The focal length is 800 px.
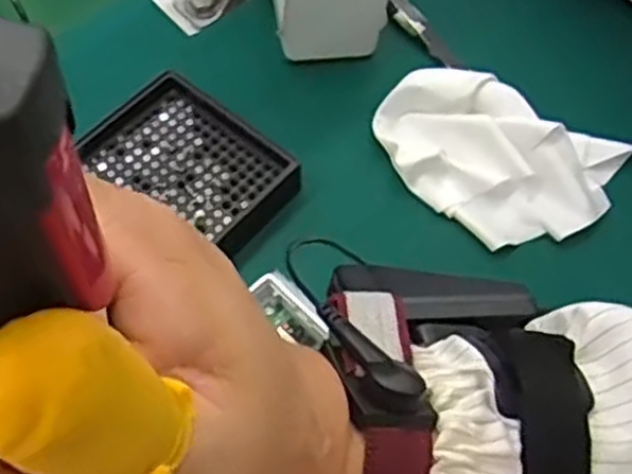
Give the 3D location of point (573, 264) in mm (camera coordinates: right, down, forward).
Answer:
(127, 14, 397)

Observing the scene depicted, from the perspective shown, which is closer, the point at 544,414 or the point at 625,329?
the point at 544,414

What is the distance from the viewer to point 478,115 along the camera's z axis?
0.40m

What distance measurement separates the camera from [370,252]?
0.40 meters

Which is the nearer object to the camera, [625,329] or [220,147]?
[625,329]

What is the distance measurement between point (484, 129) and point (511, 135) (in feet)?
0.05

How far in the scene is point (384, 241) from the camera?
400 millimetres

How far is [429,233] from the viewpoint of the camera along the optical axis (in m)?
0.40

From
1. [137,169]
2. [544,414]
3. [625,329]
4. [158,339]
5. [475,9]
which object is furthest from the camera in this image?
[475,9]

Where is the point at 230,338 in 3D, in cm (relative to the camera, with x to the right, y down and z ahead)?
(-1.7, 2.0, 16.0)

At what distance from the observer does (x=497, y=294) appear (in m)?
0.29

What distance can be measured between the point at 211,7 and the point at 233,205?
0.14 metres

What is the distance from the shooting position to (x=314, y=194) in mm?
412

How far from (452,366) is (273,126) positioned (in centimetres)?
23.9

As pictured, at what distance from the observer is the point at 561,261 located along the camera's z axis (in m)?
0.40

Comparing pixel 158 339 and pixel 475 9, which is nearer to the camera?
pixel 158 339

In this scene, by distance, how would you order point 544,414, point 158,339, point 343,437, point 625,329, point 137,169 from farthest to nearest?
point 137,169 → point 625,329 → point 544,414 → point 343,437 → point 158,339

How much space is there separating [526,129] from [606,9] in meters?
0.14

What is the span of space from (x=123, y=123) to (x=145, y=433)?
296 mm

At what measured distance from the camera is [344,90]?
0.44 meters

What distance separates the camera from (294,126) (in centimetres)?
43.3

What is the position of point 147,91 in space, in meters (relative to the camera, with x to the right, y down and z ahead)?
(-0.087, -0.075, 0.408)

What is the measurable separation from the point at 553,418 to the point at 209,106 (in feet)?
0.81
